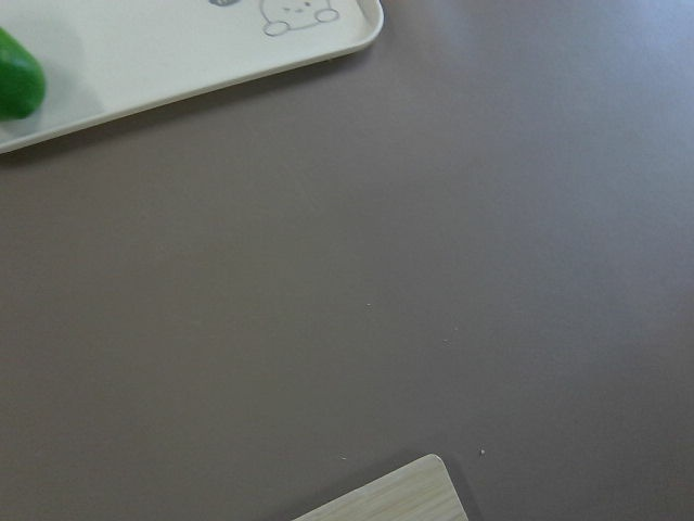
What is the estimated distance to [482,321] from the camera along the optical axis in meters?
0.335

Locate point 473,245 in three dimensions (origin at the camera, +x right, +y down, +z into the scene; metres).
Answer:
(0.087, -0.012, 0.351)

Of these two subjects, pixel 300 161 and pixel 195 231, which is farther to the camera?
pixel 300 161

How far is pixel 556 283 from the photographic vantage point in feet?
1.159

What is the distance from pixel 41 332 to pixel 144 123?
146 mm

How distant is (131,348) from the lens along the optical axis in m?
0.293

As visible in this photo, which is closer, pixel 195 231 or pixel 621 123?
pixel 195 231

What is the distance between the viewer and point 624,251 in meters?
0.371

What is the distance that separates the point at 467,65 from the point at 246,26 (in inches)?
6.74

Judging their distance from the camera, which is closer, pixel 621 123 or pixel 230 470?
pixel 230 470

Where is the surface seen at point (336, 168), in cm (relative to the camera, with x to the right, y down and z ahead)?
(-0.8, -6.6, 35.0)

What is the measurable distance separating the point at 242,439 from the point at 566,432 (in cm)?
20.4

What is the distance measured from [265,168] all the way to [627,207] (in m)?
0.272

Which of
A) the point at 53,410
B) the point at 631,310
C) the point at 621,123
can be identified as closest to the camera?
the point at 53,410

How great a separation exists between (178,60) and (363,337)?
22.9 cm

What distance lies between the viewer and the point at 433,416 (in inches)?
12.26

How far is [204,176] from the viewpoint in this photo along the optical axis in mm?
331

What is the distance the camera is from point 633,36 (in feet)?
1.438

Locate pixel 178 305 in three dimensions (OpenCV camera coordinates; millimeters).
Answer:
(-102, 25, 305)

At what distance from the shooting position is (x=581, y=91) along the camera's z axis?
409mm

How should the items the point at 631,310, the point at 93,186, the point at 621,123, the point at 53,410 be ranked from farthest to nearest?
the point at 621,123 > the point at 631,310 > the point at 93,186 > the point at 53,410

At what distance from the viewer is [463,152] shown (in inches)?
14.63

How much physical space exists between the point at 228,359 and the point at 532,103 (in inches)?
11.78
